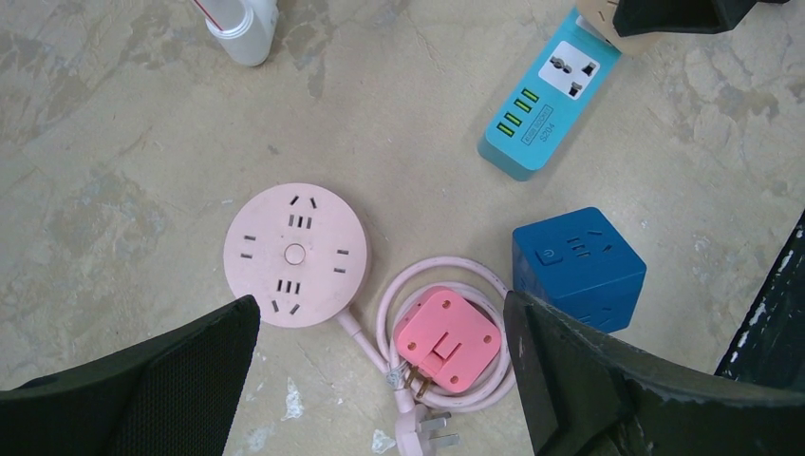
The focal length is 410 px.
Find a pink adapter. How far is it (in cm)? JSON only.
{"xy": [445, 334], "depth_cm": 27.6}
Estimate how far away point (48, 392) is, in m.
0.066
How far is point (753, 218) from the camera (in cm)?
30.6
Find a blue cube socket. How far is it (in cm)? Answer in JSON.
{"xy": [579, 268], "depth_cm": 23.2}
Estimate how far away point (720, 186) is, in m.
0.309
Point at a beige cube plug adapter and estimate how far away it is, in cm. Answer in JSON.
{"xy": [627, 43], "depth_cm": 26.2}
